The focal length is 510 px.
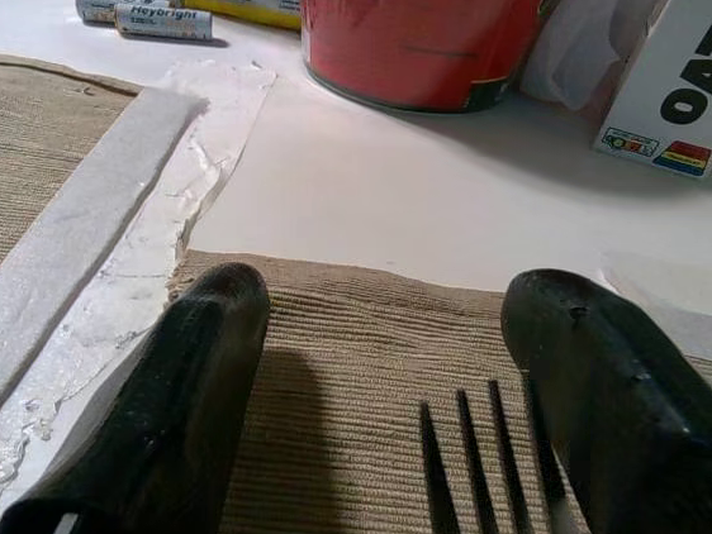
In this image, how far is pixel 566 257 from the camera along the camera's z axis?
0.157m

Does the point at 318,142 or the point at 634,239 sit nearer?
the point at 634,239

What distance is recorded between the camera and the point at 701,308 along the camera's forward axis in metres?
0.147

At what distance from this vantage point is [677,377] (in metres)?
0.063

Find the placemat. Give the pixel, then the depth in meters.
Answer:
(360, 333), 0.119 meters

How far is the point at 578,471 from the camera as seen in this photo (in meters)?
0.081

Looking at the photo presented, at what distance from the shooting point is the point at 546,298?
0.090 metres

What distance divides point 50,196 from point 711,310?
19.0 cm

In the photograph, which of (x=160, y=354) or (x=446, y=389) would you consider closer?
(x=160, y=354)

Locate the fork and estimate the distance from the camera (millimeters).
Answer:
[480,495], 94 millimeters

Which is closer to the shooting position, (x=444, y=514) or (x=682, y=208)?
(x=444, y=514)

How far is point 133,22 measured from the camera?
24.8 centimetres

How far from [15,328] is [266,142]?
0.107 metres

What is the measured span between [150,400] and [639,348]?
0.062 metres

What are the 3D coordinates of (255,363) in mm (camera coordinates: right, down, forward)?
(-19, 18, 97)

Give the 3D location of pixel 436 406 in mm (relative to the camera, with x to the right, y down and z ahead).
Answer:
(17, 29, 107)

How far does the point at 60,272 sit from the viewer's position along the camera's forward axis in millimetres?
122

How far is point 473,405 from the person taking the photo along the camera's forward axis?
109mm

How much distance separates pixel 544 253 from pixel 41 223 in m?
0.144
